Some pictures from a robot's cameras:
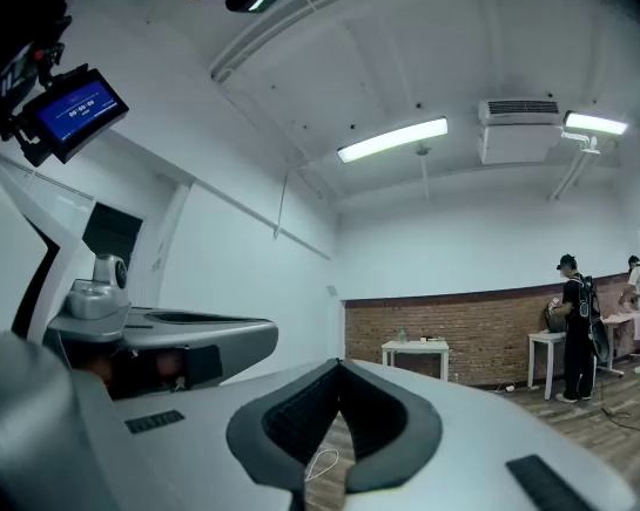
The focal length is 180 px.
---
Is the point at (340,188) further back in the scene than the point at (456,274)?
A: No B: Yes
B
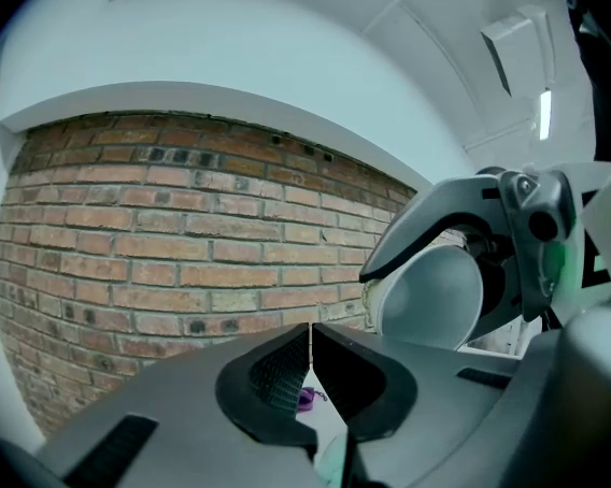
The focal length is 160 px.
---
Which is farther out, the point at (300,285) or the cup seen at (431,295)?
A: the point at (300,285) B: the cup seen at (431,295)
A
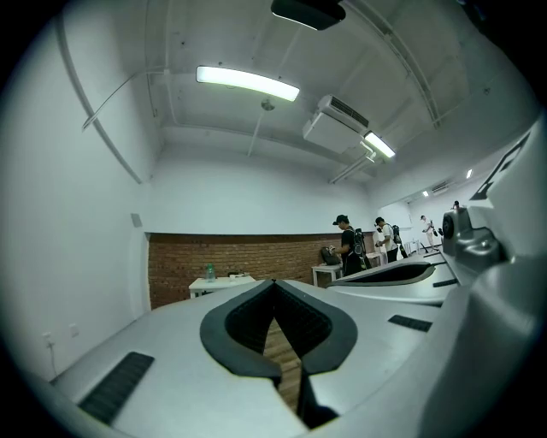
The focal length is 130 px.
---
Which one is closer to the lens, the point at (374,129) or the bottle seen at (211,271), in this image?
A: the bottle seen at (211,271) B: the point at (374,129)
A
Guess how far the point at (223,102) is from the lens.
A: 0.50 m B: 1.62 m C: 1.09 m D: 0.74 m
B
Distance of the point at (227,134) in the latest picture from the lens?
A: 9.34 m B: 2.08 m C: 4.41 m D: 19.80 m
B
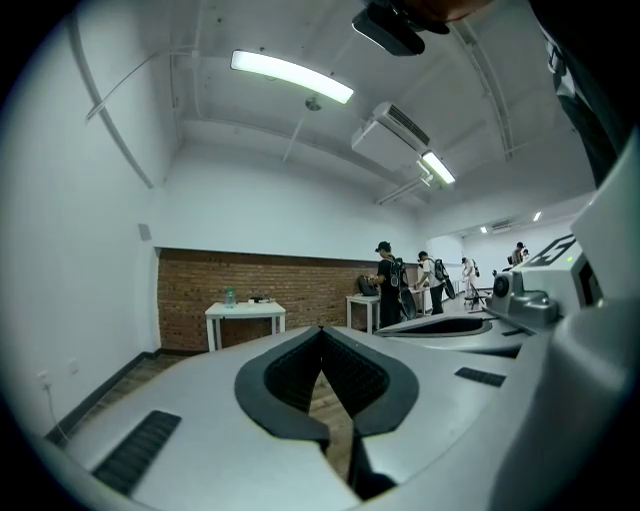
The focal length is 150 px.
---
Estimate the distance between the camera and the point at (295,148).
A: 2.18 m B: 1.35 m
A
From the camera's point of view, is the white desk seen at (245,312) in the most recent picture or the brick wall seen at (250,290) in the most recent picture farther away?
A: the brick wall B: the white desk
A
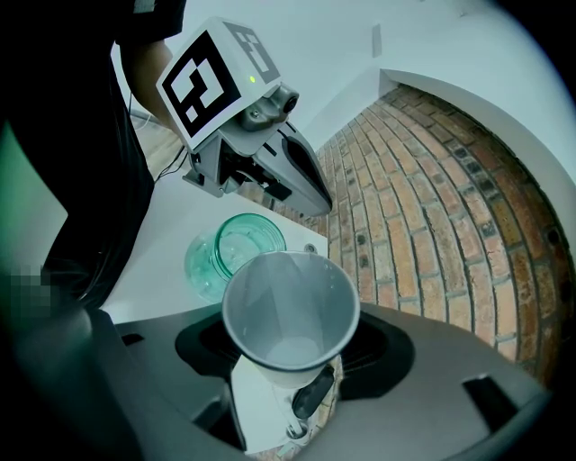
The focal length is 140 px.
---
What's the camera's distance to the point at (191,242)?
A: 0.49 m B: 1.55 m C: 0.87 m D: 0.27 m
D
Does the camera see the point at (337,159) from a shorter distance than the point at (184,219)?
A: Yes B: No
B
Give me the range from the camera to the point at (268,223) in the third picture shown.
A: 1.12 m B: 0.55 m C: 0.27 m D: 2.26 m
D
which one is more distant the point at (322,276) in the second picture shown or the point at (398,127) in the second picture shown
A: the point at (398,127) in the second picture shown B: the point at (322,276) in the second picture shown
A
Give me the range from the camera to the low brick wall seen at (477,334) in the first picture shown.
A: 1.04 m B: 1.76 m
B
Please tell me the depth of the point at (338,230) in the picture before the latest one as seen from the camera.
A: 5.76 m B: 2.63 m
B
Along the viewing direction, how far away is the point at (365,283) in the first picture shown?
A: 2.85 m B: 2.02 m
A
